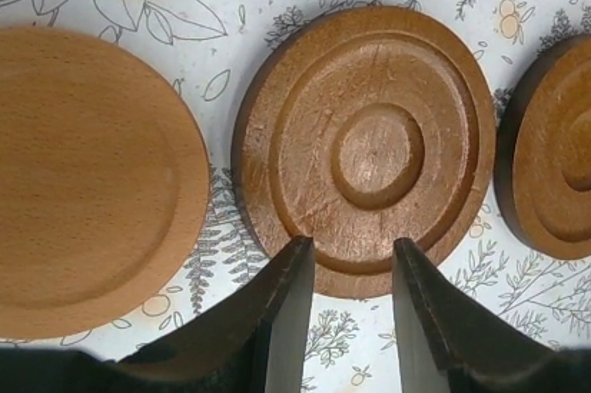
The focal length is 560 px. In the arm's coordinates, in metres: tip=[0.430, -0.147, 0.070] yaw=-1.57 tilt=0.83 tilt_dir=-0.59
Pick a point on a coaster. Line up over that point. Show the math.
Coaster: at (365, 127)
Where the gripper would land: (279, 207)
Gap right in the picture ≈ 0.036 m
Gap up in the picture ≈ 0.024 m
Picture right, in the arm's axes = (cos(yaw), sin(yaw)) = (cos(-1.57), sin(-1.57)) = (0.001, -1.000)
Picture up, in the arm's axes = (-sin(yaw), cos(yaw)) = (1.000, 0.001)
Move = gap right × picture right + gap up × picture up = 0.036 × (0.001, -1.000) + 0.024 × (1.000, 0.001) = (0.024, -0.036) m
Goal = tip + move = (0.430, -0.147) + (0.024, -0.036) = (0.454, -0.183) m
Length of the move = √(0.024² + (-0.036)²) = 0.043 m
Lined up to begin with (within 0.02 m)? 0.043 ≥ 0.02, so no
